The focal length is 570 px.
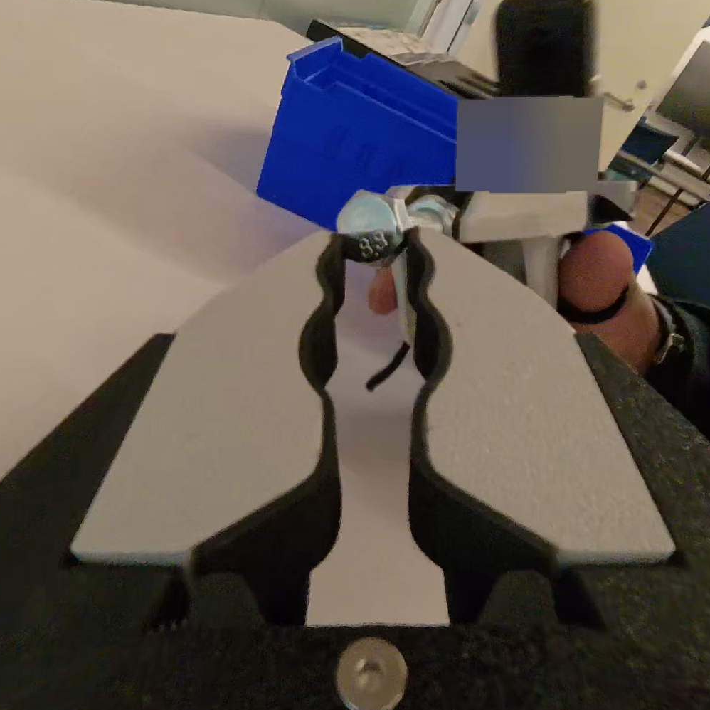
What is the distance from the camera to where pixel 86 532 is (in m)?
0.069

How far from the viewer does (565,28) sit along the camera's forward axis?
0.746 feet

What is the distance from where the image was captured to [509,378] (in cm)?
8.6

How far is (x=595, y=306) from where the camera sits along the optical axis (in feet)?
0.813

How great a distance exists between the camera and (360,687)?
0.181 ft

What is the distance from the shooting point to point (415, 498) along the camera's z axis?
0.079 m

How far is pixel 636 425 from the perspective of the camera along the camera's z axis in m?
0.081

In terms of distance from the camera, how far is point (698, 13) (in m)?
2.265

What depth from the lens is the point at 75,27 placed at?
1.745 feet
